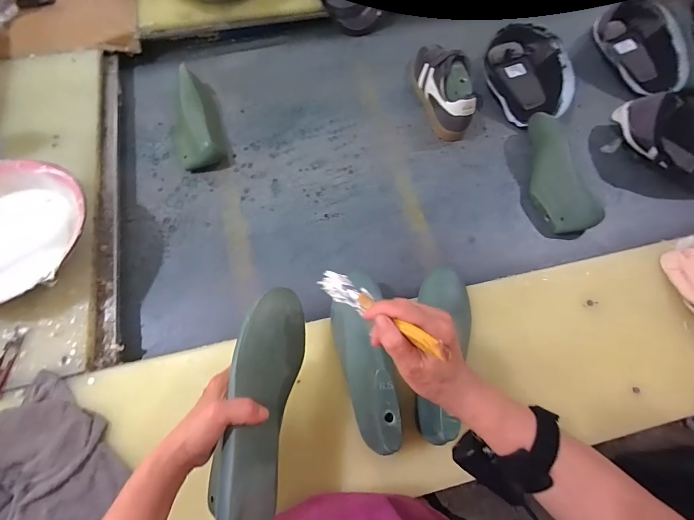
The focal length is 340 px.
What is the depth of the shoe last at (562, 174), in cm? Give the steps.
Edge pixels: (529, 118), (586, 230)
Actual size ≈ 25.5 cm
Size in pixels = √((586 - 529)² + (230 - 118)²) = 126 px
Depth = focal length · actual size / size in pixels = 340 · 25.5 / 126 = 68.8 cm
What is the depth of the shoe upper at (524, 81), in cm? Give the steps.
Edge pixels: (524, 23), (524, 128)
Actual size ≈ 23.6 cm
Size in pixels = 128 - 23 = 105 px
Depth = focal length · actual size / size in pixels = 340 · 23.6 / 105 = 76.4 cm
